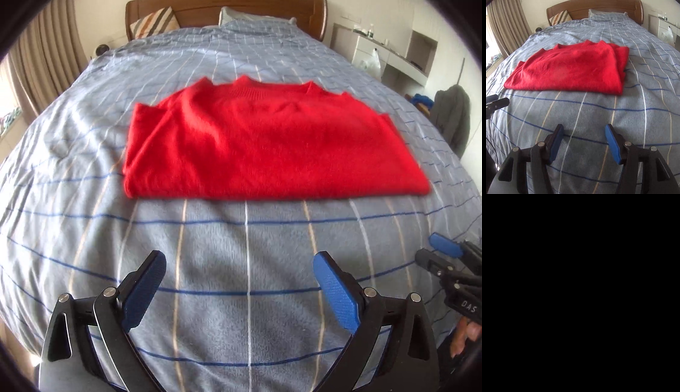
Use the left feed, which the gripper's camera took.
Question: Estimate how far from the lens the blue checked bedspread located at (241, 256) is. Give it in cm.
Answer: About 12.6 centimeters from the camera.

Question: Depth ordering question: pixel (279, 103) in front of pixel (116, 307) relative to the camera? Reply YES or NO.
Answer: NO.

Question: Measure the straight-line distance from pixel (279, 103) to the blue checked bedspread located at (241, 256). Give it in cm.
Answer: It comes to 19.0 centimeters.

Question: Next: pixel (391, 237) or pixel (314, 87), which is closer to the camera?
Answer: That would be pixel (391, 237).

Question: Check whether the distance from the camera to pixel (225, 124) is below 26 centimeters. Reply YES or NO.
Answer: YES.

